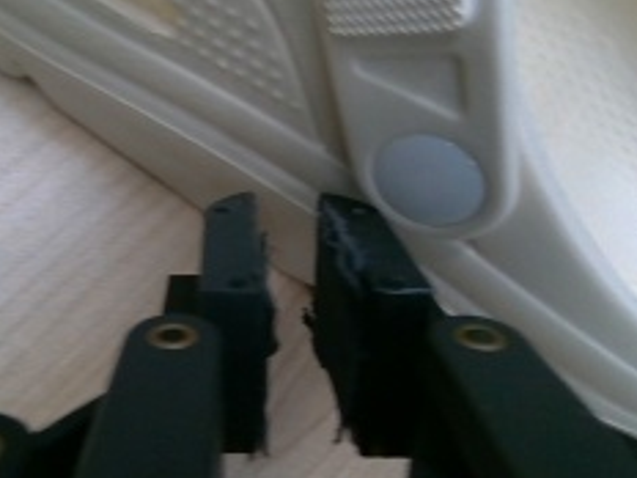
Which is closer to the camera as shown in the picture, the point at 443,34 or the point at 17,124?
the point at 443,34

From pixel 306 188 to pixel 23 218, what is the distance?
6.1cm

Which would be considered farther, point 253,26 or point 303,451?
point 303,451

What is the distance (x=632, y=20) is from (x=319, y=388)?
0.351 ft

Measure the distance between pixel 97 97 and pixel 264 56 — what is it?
1.46 inches

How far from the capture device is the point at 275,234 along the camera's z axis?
0.103 m

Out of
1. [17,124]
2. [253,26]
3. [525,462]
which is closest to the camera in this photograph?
[525,462]

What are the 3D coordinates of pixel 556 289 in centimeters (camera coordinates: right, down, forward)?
(3.7, 0.8, 10.0)

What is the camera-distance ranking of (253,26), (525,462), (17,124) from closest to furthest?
(525,462) < (253,26) < (17,124)

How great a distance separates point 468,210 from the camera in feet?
0.293

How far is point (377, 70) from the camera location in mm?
80

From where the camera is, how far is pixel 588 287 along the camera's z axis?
0.098 meters

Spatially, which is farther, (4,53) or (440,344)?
(4,53)

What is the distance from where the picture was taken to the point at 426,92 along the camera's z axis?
79 mm

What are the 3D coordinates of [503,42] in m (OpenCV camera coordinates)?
(0.021, -0.023, 0.072)

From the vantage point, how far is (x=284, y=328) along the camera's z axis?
0.131 m

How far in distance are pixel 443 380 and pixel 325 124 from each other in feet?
0.143

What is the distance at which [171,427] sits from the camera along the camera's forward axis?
0.190 feet

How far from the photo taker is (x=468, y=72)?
76 mm

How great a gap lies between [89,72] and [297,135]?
4.0cm

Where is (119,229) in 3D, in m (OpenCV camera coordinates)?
(-0.042, -0.002, 0.120)

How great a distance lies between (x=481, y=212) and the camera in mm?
89
